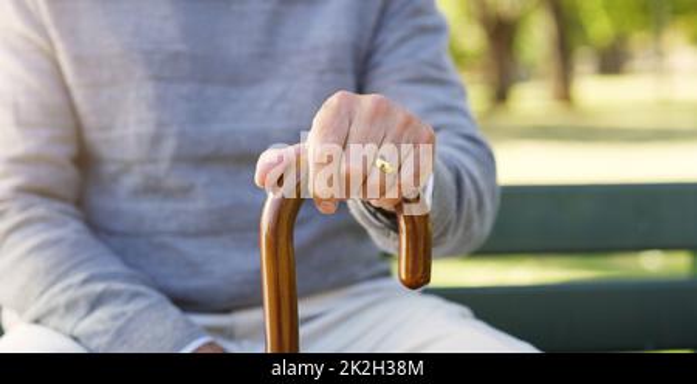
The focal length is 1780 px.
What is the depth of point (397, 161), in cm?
133.4
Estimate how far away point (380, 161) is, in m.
1.308
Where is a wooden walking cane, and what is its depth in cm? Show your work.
Pixel: (287, 268)
Opposite edges: (262, 281), (429, 237)
Span in the image = sqrt((429 - 262)^2 + (281 - 237)^2) = 173 px
Real span: about 12.5 cm
Depth = focal length * real span / span in the image = 1780 * 12.5 / 173 = 128.6 cm
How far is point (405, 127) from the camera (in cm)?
137.0
